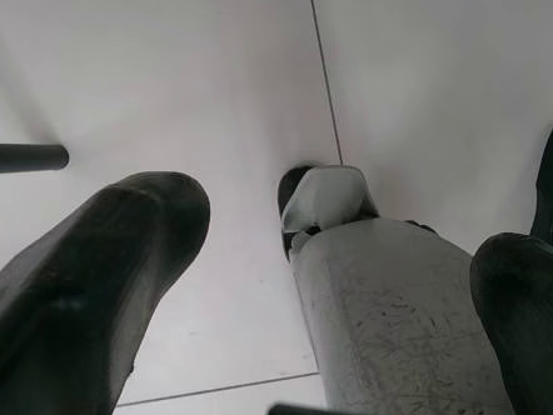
distant one of the surface at [392, 360], the surface at [479, 188]: The surface at [479, 188]
measured depth of the surface at [350, 119]: 57 cm
range to the surface at [252, 395]: 63 cm
